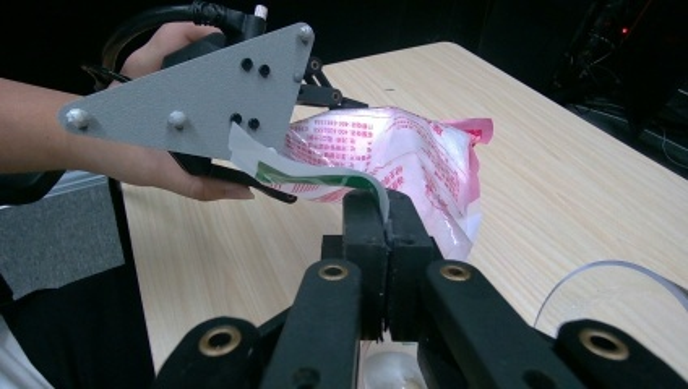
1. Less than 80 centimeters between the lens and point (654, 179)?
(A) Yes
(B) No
A
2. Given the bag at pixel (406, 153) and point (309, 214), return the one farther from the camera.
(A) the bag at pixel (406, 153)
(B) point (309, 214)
B
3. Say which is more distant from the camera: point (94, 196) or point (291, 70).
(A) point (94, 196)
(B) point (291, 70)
A
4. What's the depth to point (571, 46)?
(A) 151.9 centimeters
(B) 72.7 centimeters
A
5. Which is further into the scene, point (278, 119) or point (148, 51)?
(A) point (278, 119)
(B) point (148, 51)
B
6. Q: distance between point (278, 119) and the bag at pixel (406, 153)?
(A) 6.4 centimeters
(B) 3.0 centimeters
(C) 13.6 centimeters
A
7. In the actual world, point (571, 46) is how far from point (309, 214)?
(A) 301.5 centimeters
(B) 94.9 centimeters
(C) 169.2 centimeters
C
